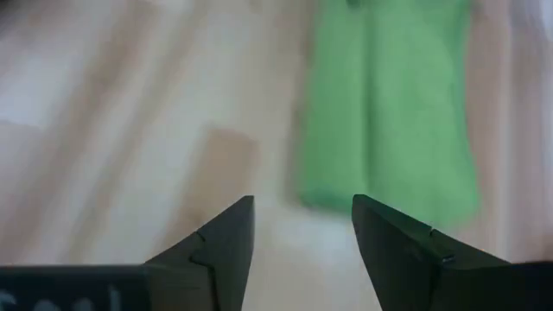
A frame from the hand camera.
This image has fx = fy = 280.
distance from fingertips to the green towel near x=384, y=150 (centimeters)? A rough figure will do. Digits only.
11
